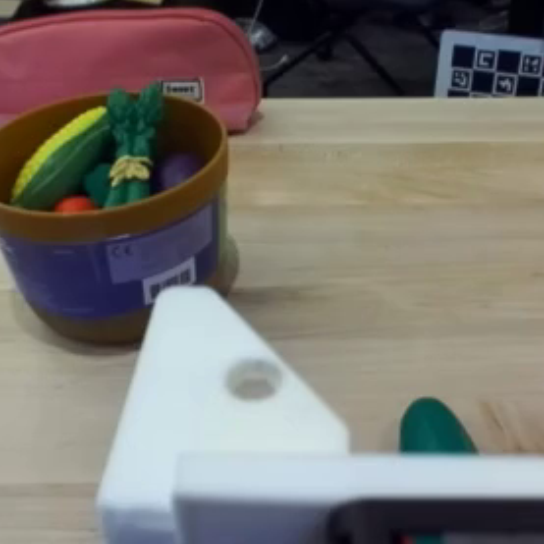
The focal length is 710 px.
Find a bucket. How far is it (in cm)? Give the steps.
Location: (105, 248)
Opposite edges: (6, 262), (228, 156)
Apparent size = sqrt((228 - 6)^2 + (262 - 156)^2) = 246 px
Real size ≈ 12.8 cm
Depth = focal length * real size / apparent size = 710 * 12.8 / 246 = 36.9 cm
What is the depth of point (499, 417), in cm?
36.2
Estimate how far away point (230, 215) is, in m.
0.512
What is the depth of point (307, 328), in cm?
41.5
